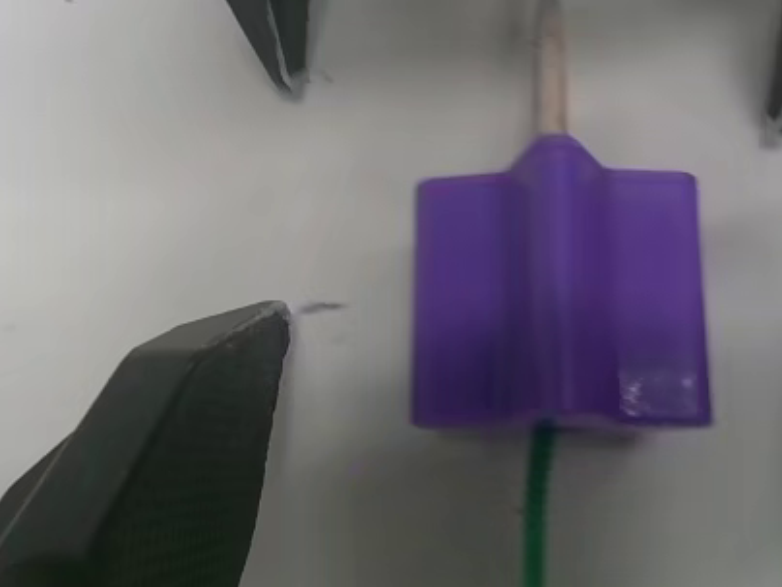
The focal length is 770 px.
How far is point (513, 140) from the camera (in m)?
0.11
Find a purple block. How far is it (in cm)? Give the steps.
Position in the image: (560, 278)
Opposite edges: (561, 136), (561, 425)
Size in pixels = 425 - 136 = 289 px
Real size ≈ 3.0 cm
Distance from the camera = focal length · real size / size in pixels = 770 · 3.0 / 289 = 8.0 cm
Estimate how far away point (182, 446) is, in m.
0.07
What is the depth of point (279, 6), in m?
0.11
